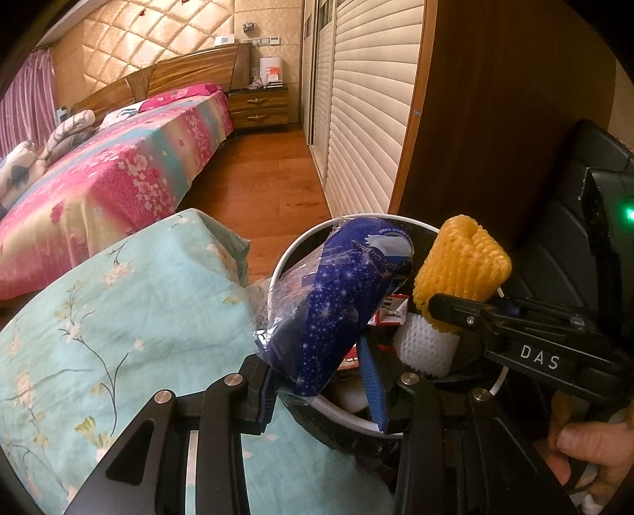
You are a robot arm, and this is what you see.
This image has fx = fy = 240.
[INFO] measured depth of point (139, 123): 0.772 m.
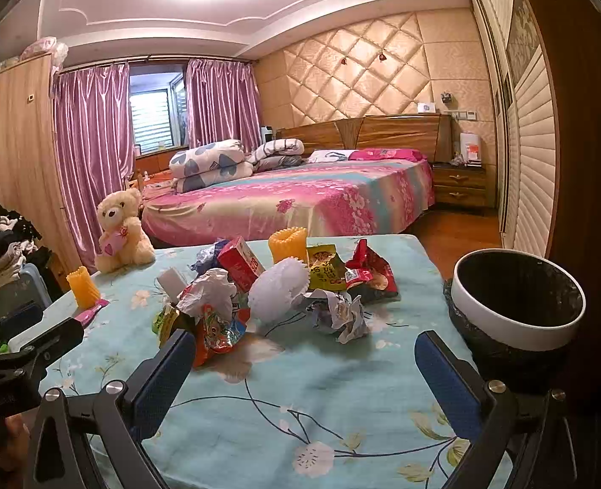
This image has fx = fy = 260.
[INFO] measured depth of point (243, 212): 0.959 m.
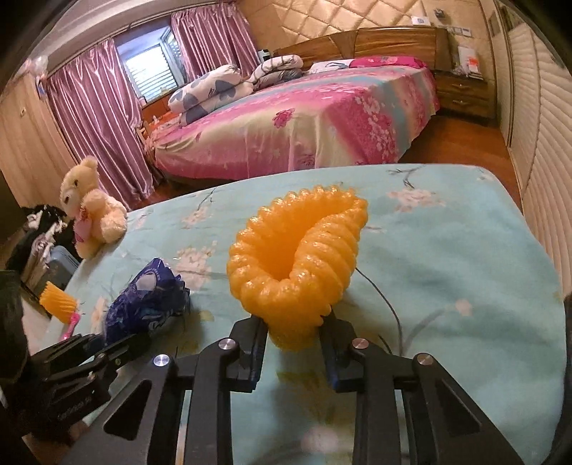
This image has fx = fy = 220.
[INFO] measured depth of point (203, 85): 1.087 m.
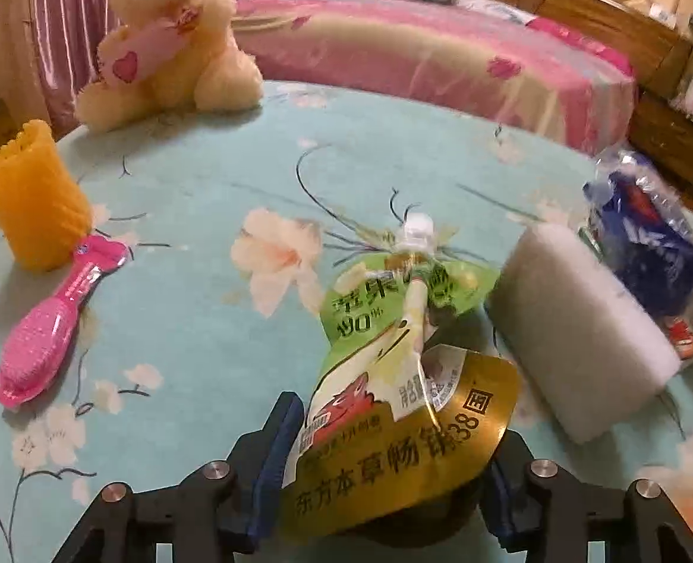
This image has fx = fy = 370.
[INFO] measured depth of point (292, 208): 0.220 m.
